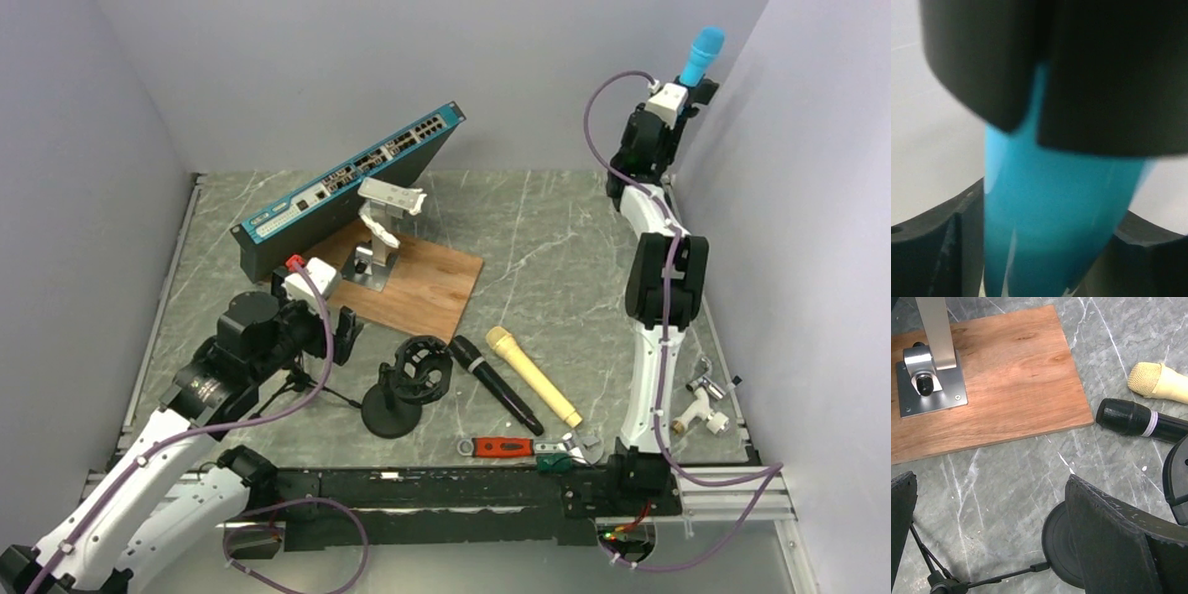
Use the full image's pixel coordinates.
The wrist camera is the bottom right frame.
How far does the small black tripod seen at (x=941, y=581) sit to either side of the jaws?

5.4 cm to the left

